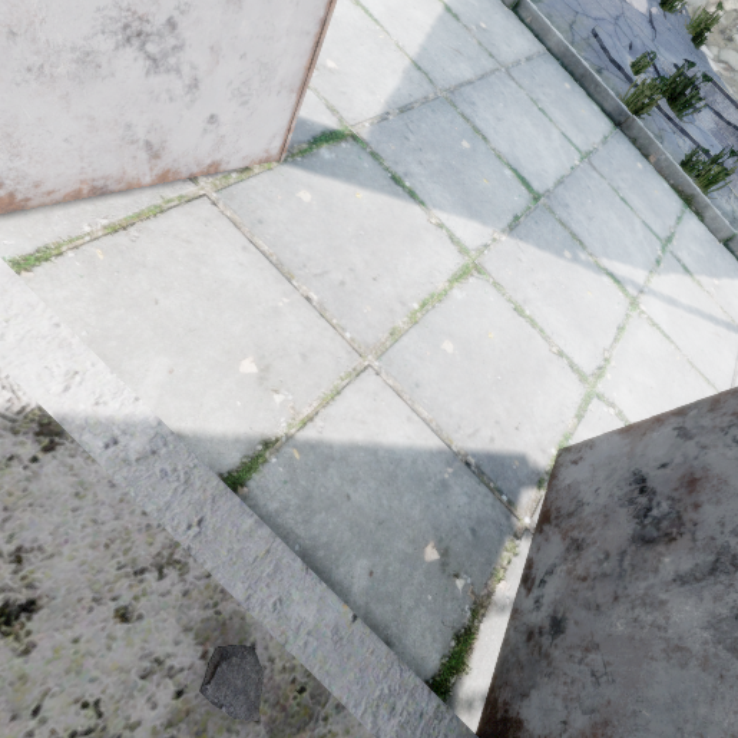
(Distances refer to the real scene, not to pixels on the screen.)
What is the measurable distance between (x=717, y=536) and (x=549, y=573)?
613 millimetres

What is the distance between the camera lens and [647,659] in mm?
1130

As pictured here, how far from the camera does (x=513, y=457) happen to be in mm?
2109

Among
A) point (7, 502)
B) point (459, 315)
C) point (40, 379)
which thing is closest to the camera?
point (7, 502)

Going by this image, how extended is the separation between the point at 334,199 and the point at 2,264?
1.36m

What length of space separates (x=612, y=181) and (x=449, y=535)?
3445 millimetres

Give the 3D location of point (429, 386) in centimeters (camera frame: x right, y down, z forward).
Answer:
(28, 8, 208)

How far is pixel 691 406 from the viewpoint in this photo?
156 cm

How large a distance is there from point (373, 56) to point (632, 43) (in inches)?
174

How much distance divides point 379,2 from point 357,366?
2.91 m

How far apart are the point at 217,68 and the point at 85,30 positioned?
1.31ft

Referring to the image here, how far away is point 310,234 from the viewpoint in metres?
2.15

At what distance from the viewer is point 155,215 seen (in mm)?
1868

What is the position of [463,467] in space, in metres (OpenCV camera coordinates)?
(0.42, 0.43, 1.97)

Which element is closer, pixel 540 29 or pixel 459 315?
pixel 459 315

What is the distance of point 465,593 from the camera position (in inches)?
68.6

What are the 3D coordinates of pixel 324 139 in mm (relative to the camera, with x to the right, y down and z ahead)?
(-226, -1211, 2455)

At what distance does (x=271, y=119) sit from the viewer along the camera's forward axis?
6.13 feet

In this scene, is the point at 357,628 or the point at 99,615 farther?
the point at 357,628

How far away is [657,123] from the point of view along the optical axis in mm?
4788

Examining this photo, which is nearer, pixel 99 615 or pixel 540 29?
pixel 99 615

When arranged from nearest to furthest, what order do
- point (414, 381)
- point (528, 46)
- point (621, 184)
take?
1. point (414, 381)
2. point (621, 184)
3. point (528, 46)

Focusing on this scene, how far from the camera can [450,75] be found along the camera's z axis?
10.8ft
